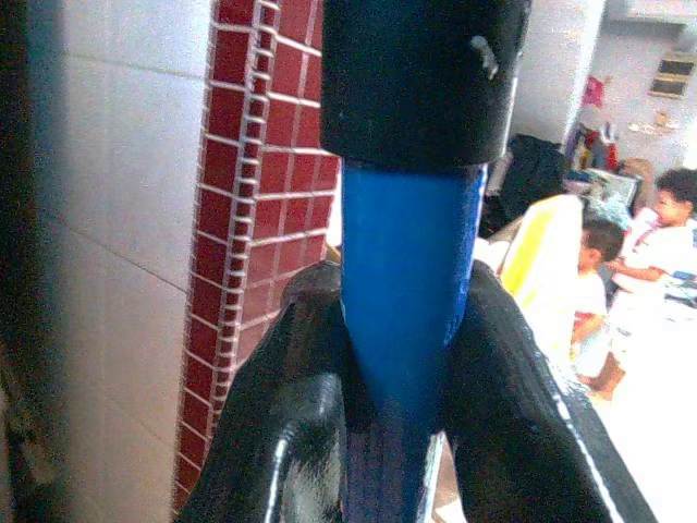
Prompt: I want to know how far the surface at x=228, y=339 is from the camera. Answer in m.
Response: approx. 0.479 m

Prompt: nearer the camera? the surface at x=98, y=266 or the surface at x=453, y=305
Response: the surface at x=453, y=305

Prompt: Camera-to-surface at x=81, y=51 range? Answer in m.
Response: approx. 0.550 m

Prompt: How far from the camera would you say the surface at x=209, y=134 is? Answer in m.
Response: approx. 0.436 m

Prompt: The surface at x=234, y=251 — depth? Answer in m.
Response: approx. 0.450 m

Prompt: depth from camera for the surface at x=129, y=125
Answer in m.
Response: approx. 0.523 m

